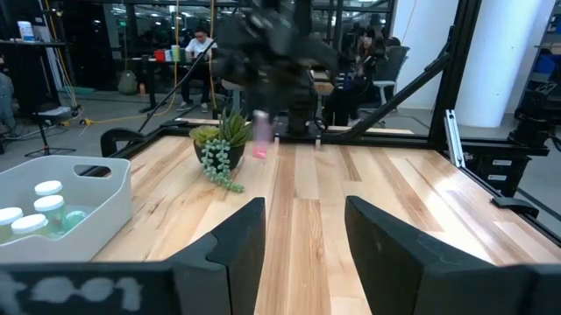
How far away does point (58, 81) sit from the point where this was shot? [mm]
3326 millimeters

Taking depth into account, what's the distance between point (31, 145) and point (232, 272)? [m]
3.613 meters

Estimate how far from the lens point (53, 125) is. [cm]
313.4 centimeters

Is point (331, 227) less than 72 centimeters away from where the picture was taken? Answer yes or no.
yes

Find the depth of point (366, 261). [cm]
8.5 centimeters

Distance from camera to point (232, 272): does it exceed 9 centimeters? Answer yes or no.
no

